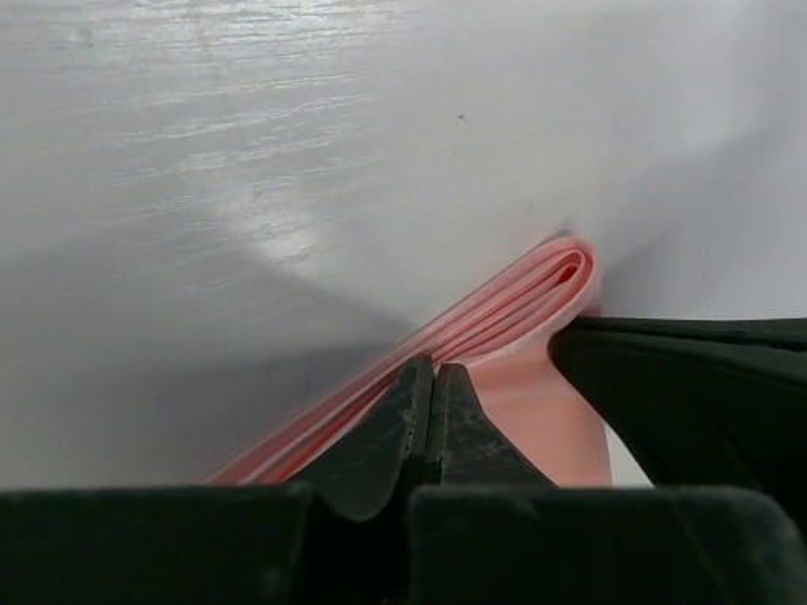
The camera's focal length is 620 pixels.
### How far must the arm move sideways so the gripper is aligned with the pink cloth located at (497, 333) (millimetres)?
15 mm right or so.

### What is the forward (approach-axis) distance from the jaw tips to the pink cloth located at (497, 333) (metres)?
Something like 0.017 m.

